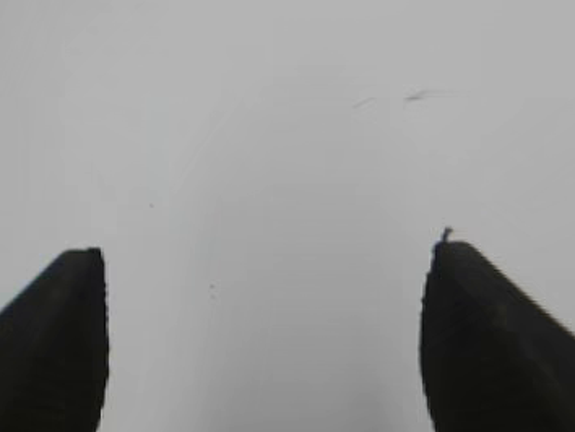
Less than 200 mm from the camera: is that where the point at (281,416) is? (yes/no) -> no
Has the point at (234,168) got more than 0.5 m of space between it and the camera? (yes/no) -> no
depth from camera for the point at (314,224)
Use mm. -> 357
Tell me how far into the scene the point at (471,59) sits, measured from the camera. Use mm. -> 403
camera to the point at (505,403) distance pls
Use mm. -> 91
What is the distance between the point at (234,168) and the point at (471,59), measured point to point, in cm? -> 13.7
